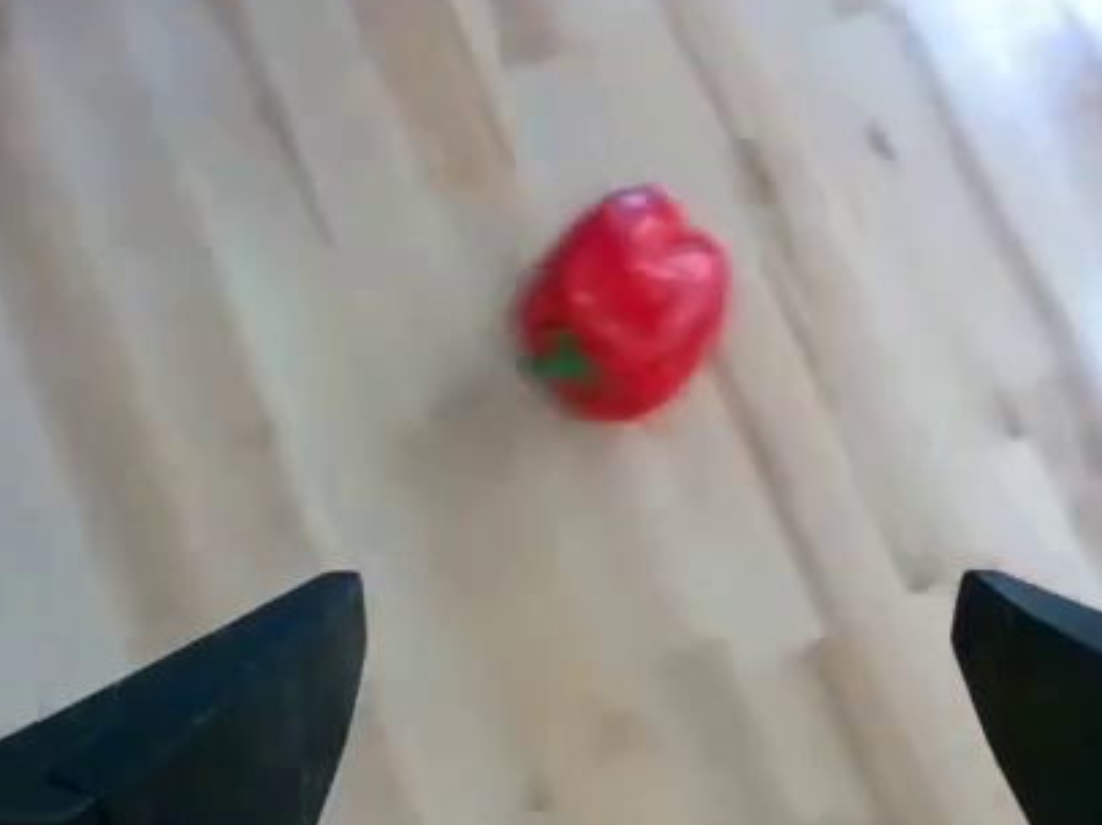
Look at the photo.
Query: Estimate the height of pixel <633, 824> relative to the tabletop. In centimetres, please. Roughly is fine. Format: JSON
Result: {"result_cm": 0}
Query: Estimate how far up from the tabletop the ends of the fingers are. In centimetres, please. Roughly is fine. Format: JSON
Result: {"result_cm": 25}
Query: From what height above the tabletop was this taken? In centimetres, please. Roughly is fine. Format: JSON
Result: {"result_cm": 36}
